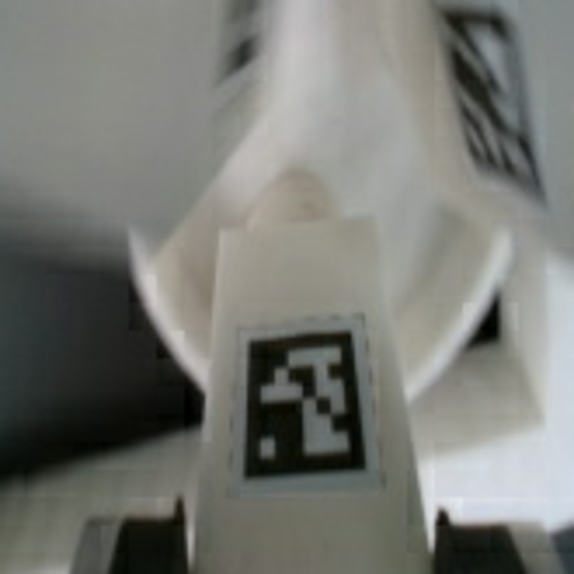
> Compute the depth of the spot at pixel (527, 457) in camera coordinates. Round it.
15 centimetres
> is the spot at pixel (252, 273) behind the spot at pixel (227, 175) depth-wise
No
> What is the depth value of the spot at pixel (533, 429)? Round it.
15 centimetres
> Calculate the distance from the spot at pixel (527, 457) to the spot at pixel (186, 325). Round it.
9 centimetres
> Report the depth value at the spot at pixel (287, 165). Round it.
15 centimetres
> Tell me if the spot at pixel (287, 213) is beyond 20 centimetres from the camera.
No
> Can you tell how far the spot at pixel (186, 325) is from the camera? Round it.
14 centimetres
